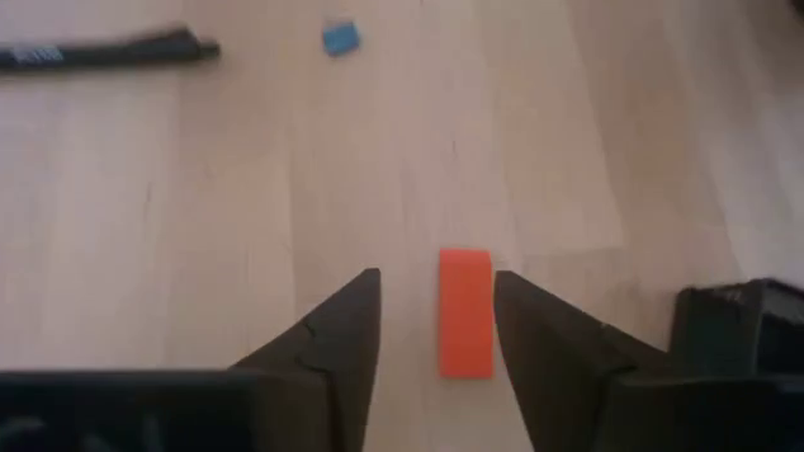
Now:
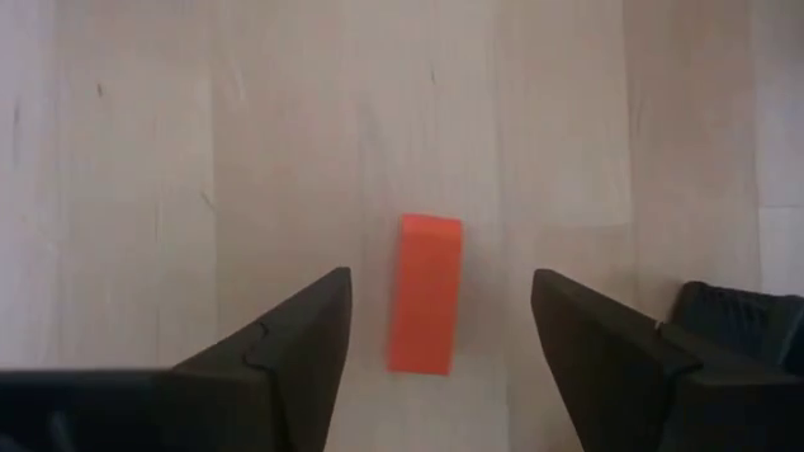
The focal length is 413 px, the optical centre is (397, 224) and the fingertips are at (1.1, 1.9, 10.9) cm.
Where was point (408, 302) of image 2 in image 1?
[453, 317]
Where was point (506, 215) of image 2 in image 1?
[520, 244]
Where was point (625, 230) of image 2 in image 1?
[619, 250]
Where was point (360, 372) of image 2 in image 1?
[419, 380]
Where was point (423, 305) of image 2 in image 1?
[464, 319]
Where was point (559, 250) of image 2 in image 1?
[568, 269]
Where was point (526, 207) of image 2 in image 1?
[536, 237]
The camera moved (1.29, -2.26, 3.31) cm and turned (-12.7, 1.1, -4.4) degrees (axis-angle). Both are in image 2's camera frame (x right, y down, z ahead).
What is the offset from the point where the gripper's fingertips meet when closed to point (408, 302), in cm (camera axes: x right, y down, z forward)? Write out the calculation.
In image 1: (453, 317)
Lens distortion: small
With the camera's turn undone = (453, 317) rotated by (12.7, -1.1, 4.4) degrees = (440, 227)
Disparity in y = 227 - 302 = -75 px
Pixels from centre = 227 - 224 = 3 px
Depth = (focal length · move down - pixels from centre · move ahead) / disparity = (413 · (-2.26) - 3 · 3.31) / (-75) = (-933.38 - 9.93) / (-75) = -943.31 / (-75) = 12.6 cm
Right of the camera = (x - centre x) · depth / focal length = (408 - 397) · 12.6 / 413 = 0.3 cm
Down from the camera = (y - centre y) · depth / focal length = (302 - 224) · 12.6 / 413 = 2.4 cm
Offset = (right, down, depth) - fingertips = (0.3, 2.4, 12.6) - (1.1, 1.9, 10.9) = (-0.8, 0.5, 1.7) cm
Between the fingers? maybe
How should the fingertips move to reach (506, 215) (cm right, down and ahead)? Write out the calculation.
In image 1: (520, 244)
Lens distortion: small
With the camera's turn undone = (520, 244) rotated by (12.7, -1.1, 4.4) degrees = (514, 161)
Disparity in y = 161 - 215 = -54 px
Pixels from centre = 161 - 224 = -63 px
Depth = (focal length · move down - pixels from centre · move ahead) / disparity = (413 · (-2.26) - (-63) · 3.31) / (-54) = (-933.38 - (-208.53)) / (-54) = -724.85 / (-54) = 13.4 cm
Right of the camera = (x - centre x) · depth / focal length = (506 - 397) · 13.4 / 413 = 3.5 cm
Down from the camera = (y - centre y) · depth / focal length = (215 - 224) · 13.4 / 413 = -0.3 cm
Offset = (right, down, depth) - fingertips = (3.5, -0.3, 13.4) - (1.1, 1.9, 10.9) = (2.4, -2.2, 2.5) cm
Between the fingers? no
